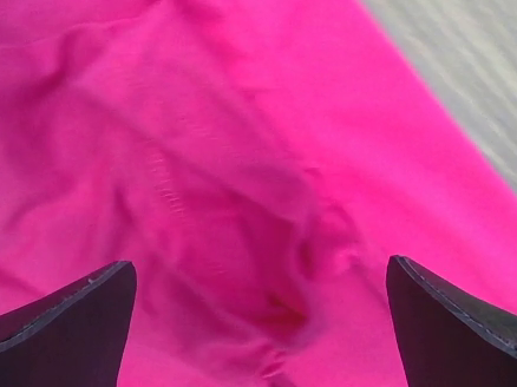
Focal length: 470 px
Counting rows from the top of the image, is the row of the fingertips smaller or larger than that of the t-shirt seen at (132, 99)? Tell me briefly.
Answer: The row number is larger for the fingertips.
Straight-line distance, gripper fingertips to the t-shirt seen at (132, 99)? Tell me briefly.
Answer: approx 3.5 in
